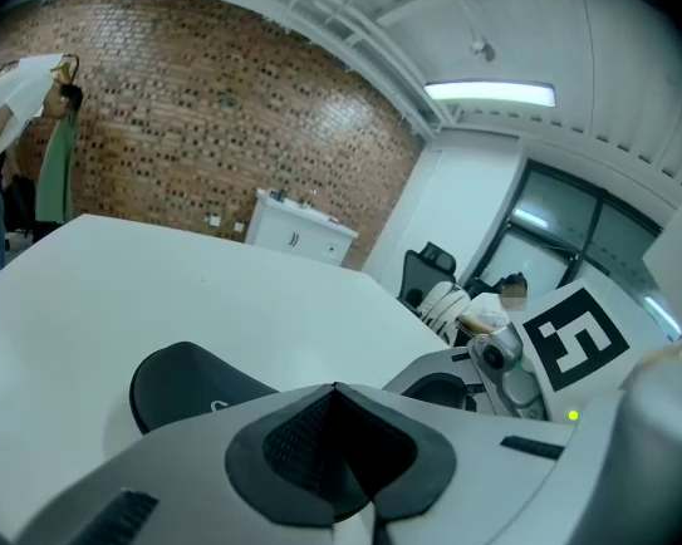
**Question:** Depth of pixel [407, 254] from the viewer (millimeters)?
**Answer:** Depth: 1406 millimeters.

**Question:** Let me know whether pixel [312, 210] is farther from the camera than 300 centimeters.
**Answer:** No

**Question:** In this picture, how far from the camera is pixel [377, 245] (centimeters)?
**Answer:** 280 centimeters from the camera.

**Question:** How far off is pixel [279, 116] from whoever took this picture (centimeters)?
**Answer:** Somewhere near 146 centimeters.

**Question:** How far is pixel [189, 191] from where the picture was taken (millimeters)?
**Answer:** 1367 millimeters.

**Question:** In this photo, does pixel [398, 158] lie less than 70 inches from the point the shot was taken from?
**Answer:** No

